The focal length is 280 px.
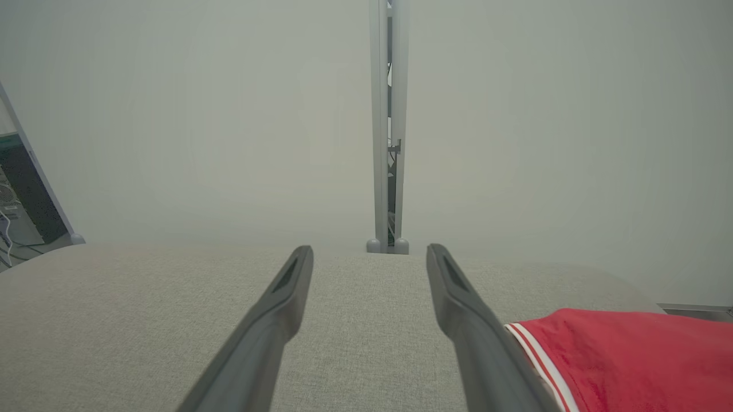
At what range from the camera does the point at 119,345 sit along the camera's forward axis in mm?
294

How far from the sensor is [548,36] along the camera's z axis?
0.53m

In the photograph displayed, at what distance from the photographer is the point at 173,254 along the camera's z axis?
491mm

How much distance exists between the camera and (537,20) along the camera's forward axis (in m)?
0.52

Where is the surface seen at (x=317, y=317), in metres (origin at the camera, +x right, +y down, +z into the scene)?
(-0.056, 0.103, 0.324)

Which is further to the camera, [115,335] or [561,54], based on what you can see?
[561,54]

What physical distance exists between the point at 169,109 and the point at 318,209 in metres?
0.43

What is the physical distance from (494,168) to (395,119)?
255 millimetres

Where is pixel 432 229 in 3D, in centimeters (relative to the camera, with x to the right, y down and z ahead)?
(17.4, 0.4, 73.7)

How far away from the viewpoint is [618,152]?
0.59 meters

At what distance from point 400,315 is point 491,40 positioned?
55.8 cm

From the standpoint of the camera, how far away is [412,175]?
0.68 meters

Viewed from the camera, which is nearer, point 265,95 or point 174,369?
point 174,369

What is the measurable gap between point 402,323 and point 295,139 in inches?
20.68

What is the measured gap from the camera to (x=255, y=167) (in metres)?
0.71

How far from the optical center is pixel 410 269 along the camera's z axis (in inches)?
16.63

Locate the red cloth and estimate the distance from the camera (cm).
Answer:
[630,355], 20.8 cm

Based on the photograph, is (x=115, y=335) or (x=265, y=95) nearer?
(x=115, y=335)
